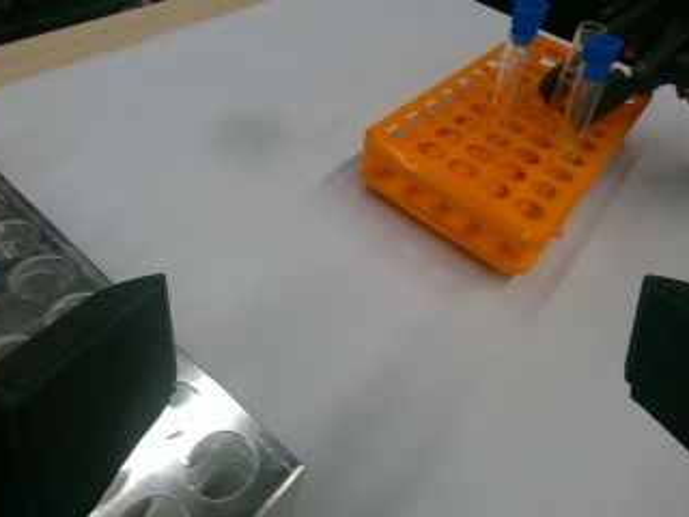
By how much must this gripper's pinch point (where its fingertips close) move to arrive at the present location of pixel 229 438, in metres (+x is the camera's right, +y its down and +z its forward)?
(-0.047, 0.046, 0.025)

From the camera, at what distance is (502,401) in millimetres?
234

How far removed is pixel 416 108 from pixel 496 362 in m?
0.168

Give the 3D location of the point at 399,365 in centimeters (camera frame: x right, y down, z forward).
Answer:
(2.8, 5.5, 24.0)

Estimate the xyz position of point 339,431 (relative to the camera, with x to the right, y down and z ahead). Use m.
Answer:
(-0.002, 0.080, 0.214)

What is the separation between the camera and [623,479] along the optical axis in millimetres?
216

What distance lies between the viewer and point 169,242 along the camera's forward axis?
0.272m

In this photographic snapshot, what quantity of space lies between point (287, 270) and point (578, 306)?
176 mm

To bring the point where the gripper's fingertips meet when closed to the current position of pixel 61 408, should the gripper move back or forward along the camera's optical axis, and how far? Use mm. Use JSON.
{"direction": "back", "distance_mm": 53}

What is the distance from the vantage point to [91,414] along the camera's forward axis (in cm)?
6.5

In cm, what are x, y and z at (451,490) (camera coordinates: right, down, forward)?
(4.7, 10.2, 20.4)

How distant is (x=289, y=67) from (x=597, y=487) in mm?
377

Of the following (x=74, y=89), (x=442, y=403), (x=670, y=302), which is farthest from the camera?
(x=74, y=89)

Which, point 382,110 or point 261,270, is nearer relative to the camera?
point 261,270

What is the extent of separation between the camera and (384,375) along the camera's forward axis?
0.235 meters

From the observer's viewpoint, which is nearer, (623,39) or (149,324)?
(149,324)

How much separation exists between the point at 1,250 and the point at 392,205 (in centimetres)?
21.6

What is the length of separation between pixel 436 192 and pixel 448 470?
0.478 ft

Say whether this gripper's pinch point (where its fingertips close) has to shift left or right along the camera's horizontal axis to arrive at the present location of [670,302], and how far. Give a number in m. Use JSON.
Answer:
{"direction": "right", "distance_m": 0.039}

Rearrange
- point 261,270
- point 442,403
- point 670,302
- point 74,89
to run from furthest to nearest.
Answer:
point 74,89 > point 261,270 > point 442,403 > point 670,302

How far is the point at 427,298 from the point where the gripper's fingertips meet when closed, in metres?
0.162

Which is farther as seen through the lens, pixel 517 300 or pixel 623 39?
pixel 623 39

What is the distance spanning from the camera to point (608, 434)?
0.751 feet

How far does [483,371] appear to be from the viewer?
24.3cm

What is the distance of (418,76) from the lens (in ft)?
1.411

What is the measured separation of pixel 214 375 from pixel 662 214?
33.9 centimetres

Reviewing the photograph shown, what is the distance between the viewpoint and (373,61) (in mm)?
437
